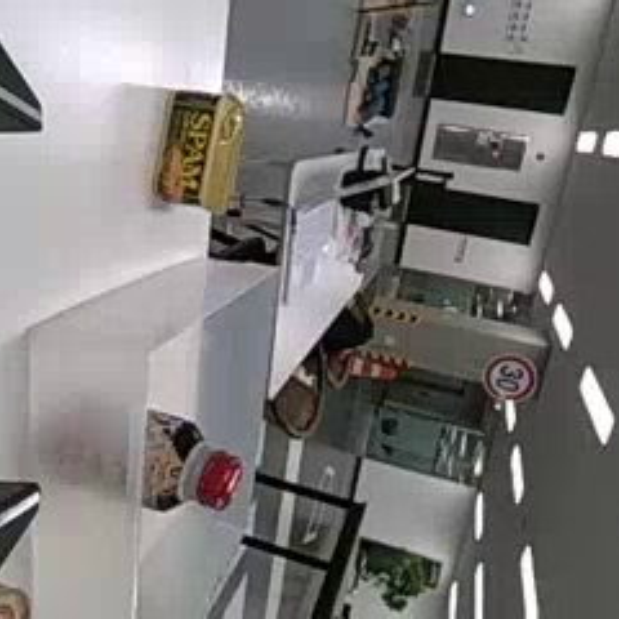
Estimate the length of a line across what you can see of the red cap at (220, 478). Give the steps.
Actual size ≈ 3.5 cm
Edges: (212, 505), (229, 454)
Size in the image = sqrt((229 - 212)^2 + (505 - 454)^2) = 54 px
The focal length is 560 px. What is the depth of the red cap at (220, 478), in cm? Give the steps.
Distance = focal length * actual size / size in the image = 560 * 3.5 / 54 = 36.3 cm
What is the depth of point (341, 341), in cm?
226.2
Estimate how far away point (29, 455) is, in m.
0.386
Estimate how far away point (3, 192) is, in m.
0.317
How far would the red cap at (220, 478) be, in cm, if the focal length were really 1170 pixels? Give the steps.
Distance = focal length * actual size / size in the image = 1170 * 3.5 / 54 = 75.8 cm
